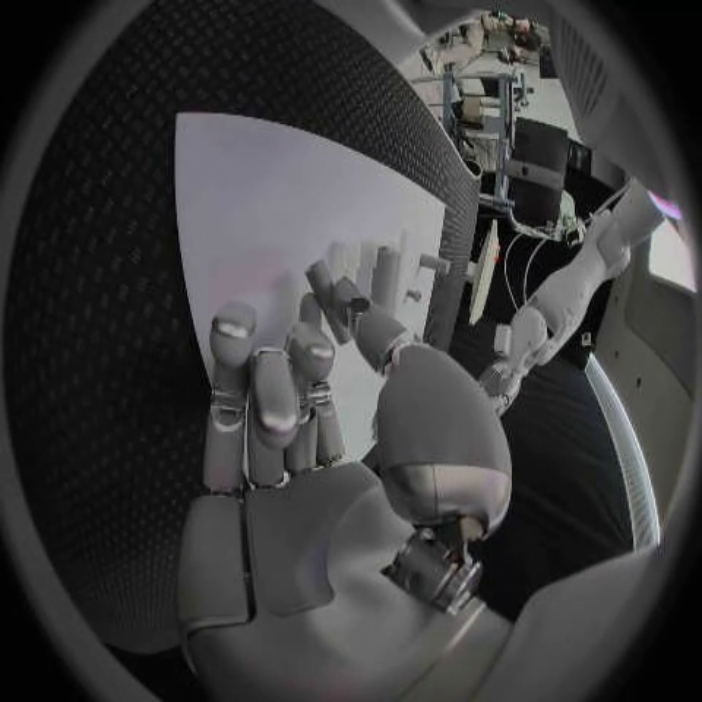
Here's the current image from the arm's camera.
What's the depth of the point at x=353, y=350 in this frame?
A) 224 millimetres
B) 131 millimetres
A
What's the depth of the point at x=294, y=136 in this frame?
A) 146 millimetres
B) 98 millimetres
B
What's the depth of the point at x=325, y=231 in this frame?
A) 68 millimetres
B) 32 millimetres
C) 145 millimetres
C
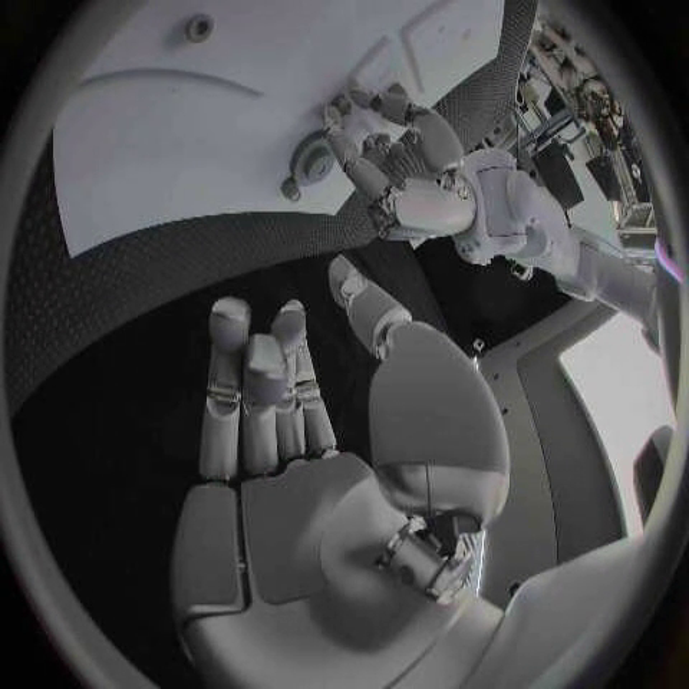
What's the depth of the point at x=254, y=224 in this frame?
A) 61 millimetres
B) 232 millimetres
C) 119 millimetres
B
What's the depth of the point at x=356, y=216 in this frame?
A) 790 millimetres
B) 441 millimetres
B
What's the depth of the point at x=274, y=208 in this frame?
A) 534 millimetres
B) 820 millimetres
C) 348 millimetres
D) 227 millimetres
D
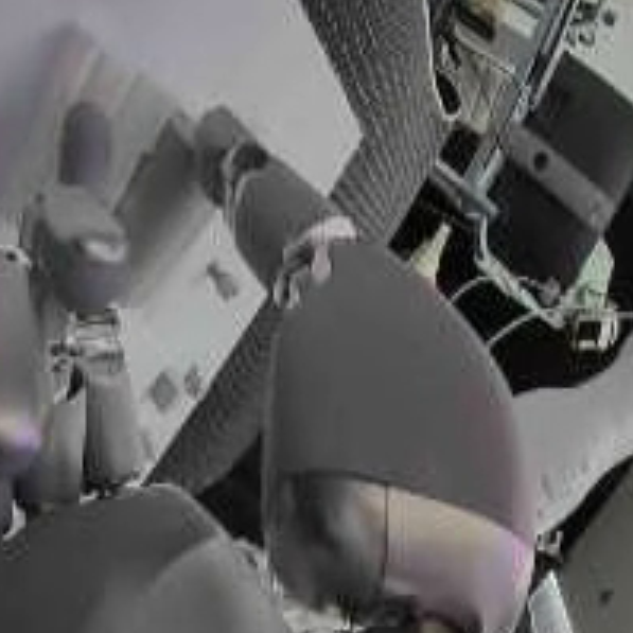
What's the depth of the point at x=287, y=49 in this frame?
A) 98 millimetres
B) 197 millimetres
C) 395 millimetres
B
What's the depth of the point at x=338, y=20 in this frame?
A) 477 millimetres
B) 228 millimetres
B
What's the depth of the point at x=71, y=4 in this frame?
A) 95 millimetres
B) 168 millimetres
A
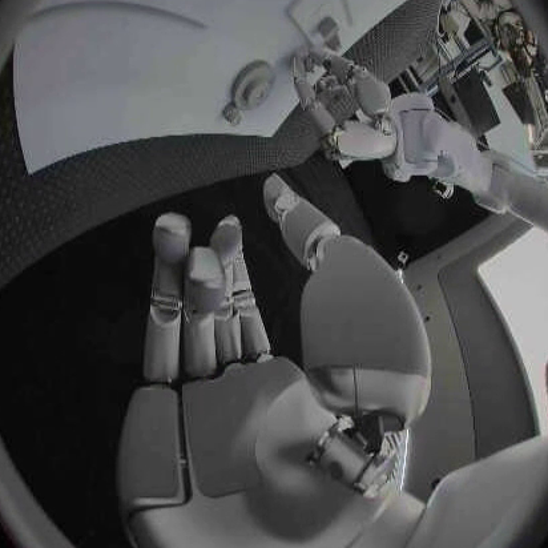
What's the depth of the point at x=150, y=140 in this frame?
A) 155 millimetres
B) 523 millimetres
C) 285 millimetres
A
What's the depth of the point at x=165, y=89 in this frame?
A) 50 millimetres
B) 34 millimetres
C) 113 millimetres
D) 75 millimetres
C
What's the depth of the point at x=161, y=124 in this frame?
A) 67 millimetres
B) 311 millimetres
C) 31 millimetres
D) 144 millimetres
D
